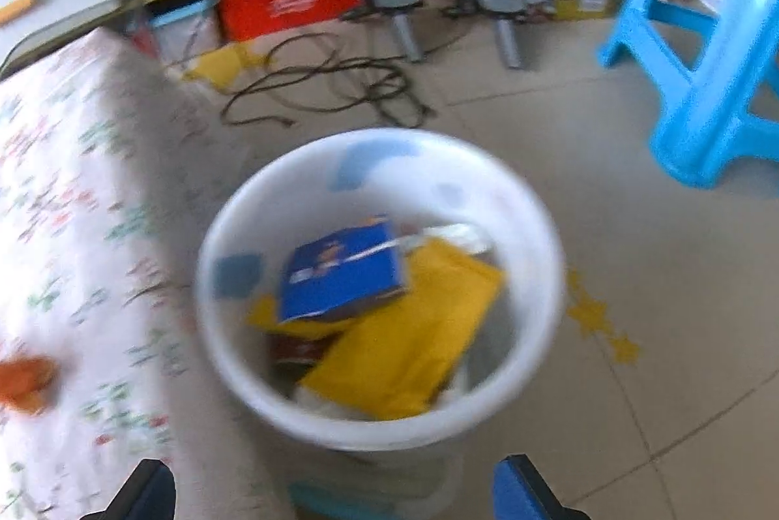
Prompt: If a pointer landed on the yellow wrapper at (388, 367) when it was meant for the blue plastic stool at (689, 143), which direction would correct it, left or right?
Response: right

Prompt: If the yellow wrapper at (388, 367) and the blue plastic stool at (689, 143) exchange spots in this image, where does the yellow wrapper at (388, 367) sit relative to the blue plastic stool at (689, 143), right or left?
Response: right

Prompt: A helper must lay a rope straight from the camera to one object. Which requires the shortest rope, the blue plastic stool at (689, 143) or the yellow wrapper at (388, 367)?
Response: the yellow wrapper

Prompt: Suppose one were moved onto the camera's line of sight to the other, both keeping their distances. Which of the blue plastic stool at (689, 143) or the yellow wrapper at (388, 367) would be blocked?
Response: the blue plastic stool

